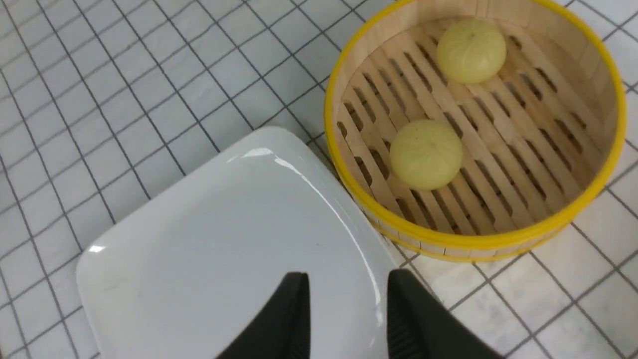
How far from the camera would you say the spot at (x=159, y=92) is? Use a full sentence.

The camera sees the spot at (x=159, y=92) at a depth of 50.4 centimetres.

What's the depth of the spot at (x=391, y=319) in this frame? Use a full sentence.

The z-distance from the camera to the spot at (x=391, y=319) is 10.7 centimetres.

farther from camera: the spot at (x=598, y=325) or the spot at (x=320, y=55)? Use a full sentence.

Between the spot at (x=598, y=325) and the spot at (x=320, y=55), the object deeper in the scene is the spot at (x=320, y=55).

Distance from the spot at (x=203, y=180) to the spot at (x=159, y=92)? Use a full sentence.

The Euclidean distance from the spot at (x=159, y=92) to the spot at (x=203, y=180) measures 13.8 centimetres.

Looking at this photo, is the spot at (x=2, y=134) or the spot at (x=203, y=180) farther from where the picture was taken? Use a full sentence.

Looking at the spot at (x=2, y=134) and the spot at (x=203, y=180), the one further back is the spot at (x=2, y=134).

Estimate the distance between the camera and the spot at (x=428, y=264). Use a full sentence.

Judging by eye, the spot at (x=428, y=264) is 37.6 centimetres from the camera.

